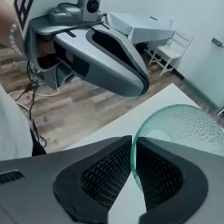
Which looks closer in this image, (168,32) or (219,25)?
(219,25)

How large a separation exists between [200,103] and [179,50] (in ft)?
3.478

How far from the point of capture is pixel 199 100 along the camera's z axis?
1.920 meters

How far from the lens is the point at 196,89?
6.178 feet

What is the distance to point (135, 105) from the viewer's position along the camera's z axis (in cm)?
156.7

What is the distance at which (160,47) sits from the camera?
5.881 feet

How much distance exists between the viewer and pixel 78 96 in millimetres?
1458

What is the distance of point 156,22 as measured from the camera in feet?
5.361

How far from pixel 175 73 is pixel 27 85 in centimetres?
241.6

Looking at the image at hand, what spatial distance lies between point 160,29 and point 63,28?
190.7 centimetres

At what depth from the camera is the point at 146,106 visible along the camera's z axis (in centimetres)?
61.7

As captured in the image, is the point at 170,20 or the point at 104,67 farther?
the point at 170,20

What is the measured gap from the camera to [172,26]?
1.653 m

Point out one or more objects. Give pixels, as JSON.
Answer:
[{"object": "translucent green cup", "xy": [195, 123]}]

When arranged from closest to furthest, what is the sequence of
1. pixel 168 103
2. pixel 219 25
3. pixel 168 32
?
pixel 168 103, pixel 219 25, pixel 168 32

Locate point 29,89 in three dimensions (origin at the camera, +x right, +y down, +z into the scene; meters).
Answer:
(-0.971, -0.206, 1.344)

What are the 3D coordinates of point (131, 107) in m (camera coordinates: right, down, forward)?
(0.240, -0.046, 1.534)

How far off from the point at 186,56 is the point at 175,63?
26.5cm
